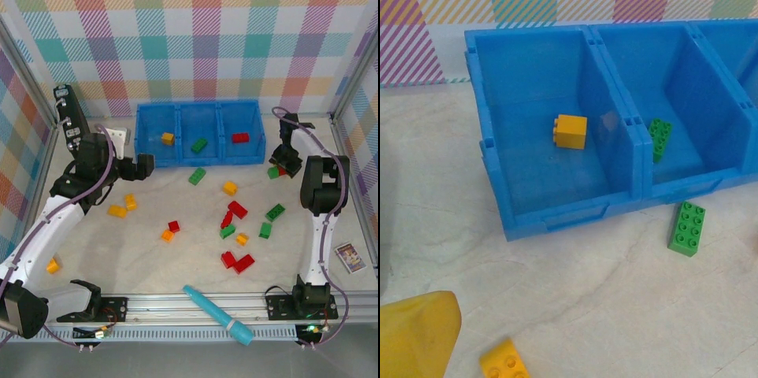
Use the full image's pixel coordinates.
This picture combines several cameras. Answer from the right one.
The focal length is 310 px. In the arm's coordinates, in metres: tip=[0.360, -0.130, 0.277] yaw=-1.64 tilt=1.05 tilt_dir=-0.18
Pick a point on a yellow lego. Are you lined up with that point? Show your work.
Yellow lego: at (570, 130)
Spot straight below the gripper: (565, 366)
Error right in the image ≈ -0.015 m
Error up in the image ≈ 0.270 m
Image right, in the arm's axes = (cos(yaw), sin(yaw)) = (cos(-1.64), sin(-1.64)) = (-0.069, -0.998)
Image up, in the arm's axes = (-sin(yaw), cos(yaw)) = (0.998, -0.069)
Move = error right · image right + error up · image up = -0.015 · (-0.069, -0.998) + 0.270 · (0.998, -0.069) = (0.270, -0.004) m
Target = tip + move = (0.360, -0.130) + (0.270, -0.004) = (0.630, -0.134) m
Length of the move = √(0.270² + (-0.004)²) = 0.270 m
Lined up (within 0.02 m)? 0.270 ≥ 0.02, so no
